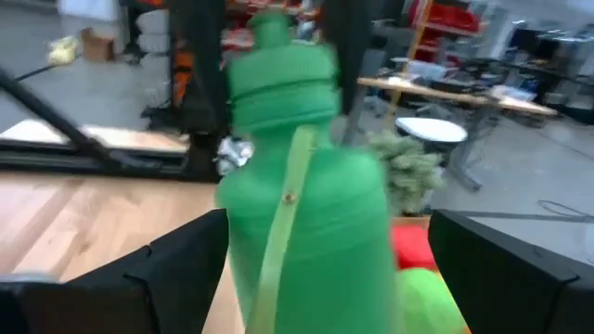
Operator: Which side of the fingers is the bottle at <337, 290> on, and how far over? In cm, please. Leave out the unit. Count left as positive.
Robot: -0.4
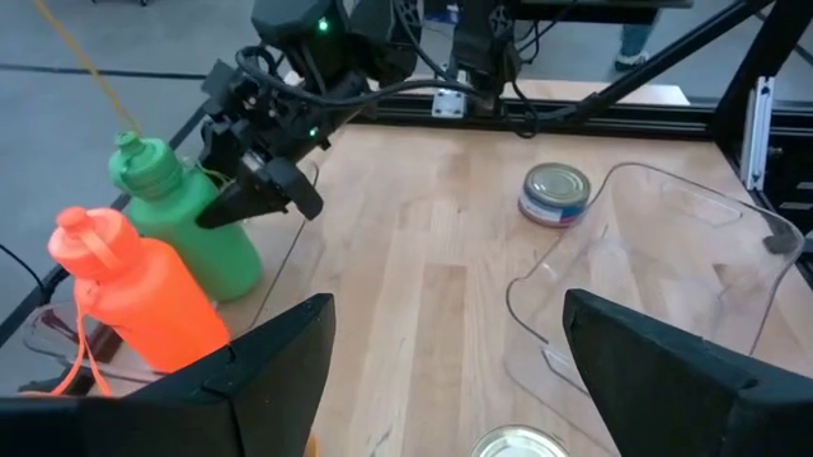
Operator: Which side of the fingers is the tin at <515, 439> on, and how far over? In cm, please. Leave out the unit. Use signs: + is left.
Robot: -6.9
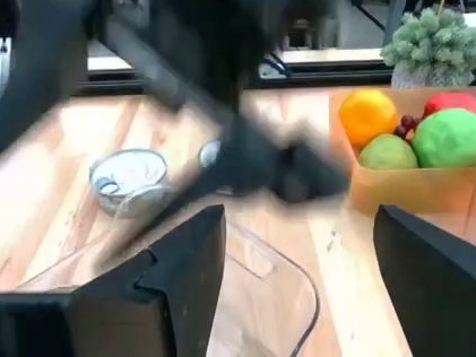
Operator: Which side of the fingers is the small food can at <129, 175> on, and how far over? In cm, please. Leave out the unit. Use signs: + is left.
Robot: 15.9
